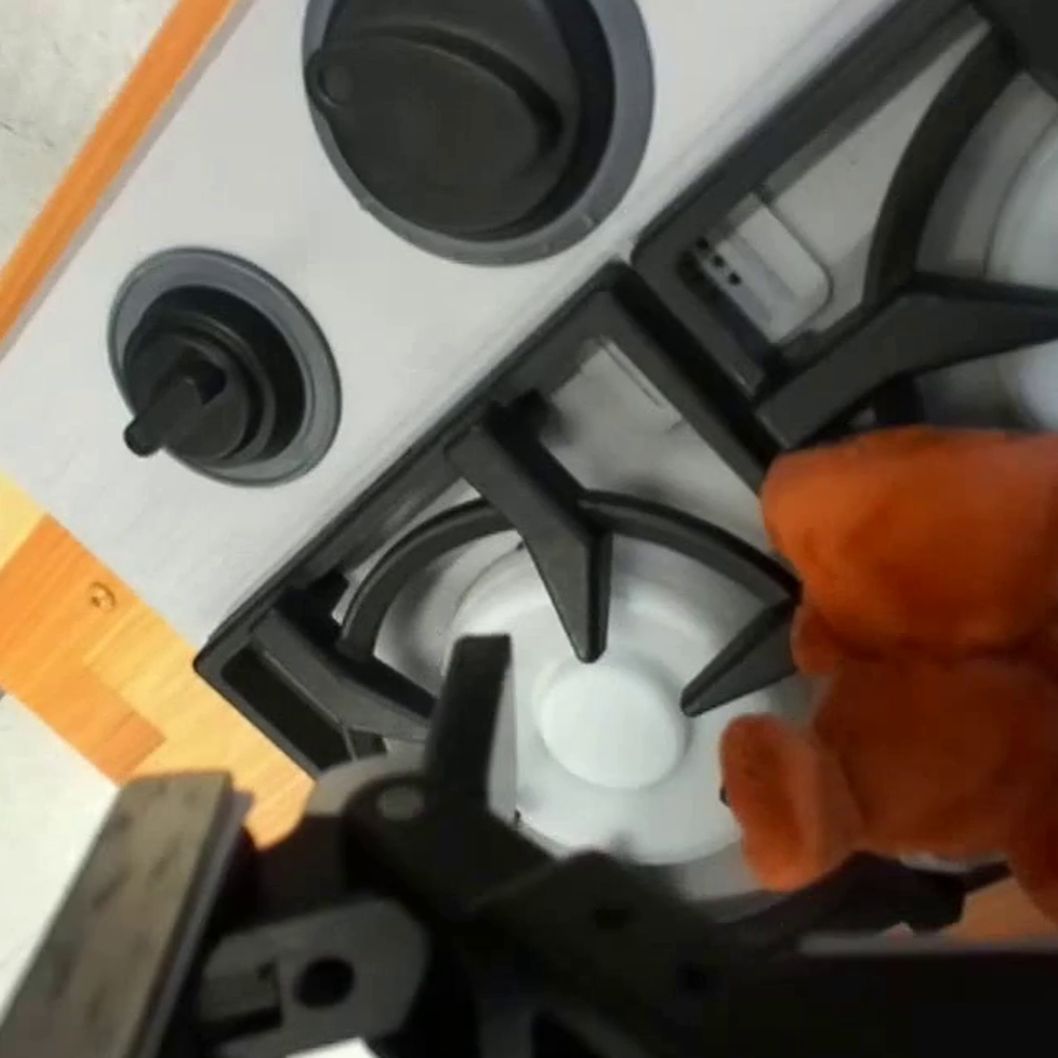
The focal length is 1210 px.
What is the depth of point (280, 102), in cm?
20.5
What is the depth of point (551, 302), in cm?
20.6
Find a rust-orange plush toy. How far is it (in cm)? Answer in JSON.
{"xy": [931, 521], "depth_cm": 16.5}
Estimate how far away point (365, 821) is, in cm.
11.0
